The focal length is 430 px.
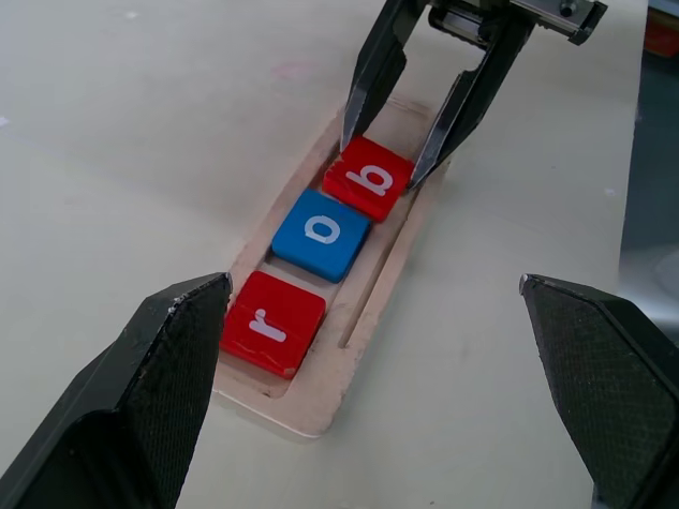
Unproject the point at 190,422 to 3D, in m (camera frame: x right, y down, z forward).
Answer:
(-0.027, 0.030, 0.074)

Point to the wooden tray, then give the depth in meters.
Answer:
(318, 400), 0.140 meters

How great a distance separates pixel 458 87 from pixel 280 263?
99 millimetres

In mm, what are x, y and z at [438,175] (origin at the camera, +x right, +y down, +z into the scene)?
(45, -36, 192)

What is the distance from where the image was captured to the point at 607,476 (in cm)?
7.0

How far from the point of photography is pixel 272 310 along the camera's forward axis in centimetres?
15.0

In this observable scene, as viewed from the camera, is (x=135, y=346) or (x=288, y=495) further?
(x=288, y=495)

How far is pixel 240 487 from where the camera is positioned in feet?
0.414

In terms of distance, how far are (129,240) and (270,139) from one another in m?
0.078

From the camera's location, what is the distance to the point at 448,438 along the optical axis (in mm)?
141

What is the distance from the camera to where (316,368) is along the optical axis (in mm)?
145

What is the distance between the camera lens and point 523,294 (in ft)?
0.329

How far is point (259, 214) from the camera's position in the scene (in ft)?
0.583

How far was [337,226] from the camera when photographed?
6.67 inches

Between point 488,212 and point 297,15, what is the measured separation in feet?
0.526

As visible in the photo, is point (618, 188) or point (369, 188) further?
point (618, 188)

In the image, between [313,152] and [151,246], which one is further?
[313,152]

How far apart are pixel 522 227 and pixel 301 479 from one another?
138 mm
